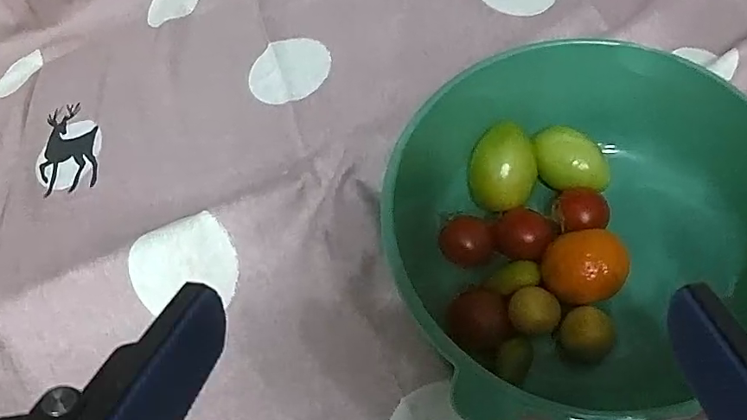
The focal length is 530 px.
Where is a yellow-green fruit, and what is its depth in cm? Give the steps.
Position in the image: (501, 162)
Edge pixels: (502, 122), (502, 211)
Size in the image = 211 − 122 = 89 px
Real size ≈ 5.1 cm
Depth = focal length × real size ÷ size in the image = 530 × 5.1 ÷ 89 = 30.4 cm
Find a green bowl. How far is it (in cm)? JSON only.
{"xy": [711, 198], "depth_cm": 29.5}
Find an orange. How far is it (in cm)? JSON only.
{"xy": [582, 264], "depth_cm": 24.7}
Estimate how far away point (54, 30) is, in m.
0.454
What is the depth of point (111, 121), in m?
0.373
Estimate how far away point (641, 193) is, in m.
0.312
